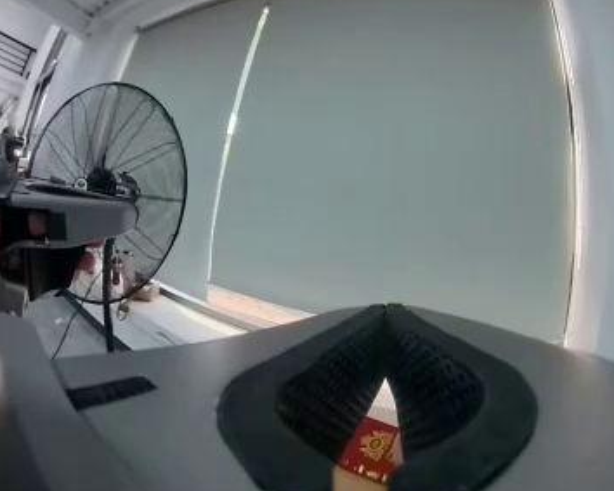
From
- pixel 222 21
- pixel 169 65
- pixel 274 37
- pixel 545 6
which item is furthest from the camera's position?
pixel 169 65

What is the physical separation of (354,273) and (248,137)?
88.7cm

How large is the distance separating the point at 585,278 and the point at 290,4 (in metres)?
2.147

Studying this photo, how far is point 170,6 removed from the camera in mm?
1677

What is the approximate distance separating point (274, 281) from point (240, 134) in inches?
31.29

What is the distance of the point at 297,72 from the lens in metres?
1.229

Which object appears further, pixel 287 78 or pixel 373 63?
pixel 287 78

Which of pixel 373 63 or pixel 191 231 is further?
pixel 191 231

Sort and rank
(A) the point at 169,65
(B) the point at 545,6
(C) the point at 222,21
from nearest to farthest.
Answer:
(B) the point at 545,6 < (C) the point at 222,21 < (A) the point at 169,65

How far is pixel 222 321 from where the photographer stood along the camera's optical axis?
159.1 cm

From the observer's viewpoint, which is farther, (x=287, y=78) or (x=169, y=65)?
(x=169, y=65)

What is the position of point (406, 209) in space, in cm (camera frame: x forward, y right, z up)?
(102.8, 40.5, 14.1)

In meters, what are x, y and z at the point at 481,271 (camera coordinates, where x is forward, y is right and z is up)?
(0.916, 0.675, -0.136)

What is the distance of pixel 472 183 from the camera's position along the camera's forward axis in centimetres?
90.0

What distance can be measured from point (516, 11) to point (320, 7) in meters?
1.122

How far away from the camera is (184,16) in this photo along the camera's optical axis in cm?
169.9

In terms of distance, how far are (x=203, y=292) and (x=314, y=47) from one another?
147.2 cm

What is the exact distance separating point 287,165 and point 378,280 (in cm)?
68.6

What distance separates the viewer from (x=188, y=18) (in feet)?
5.495

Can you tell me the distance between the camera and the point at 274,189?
1299 mm

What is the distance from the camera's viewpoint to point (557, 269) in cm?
77.4

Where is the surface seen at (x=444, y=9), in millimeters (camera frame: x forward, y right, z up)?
(855, 632, 1178)

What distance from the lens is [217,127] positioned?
1.466m
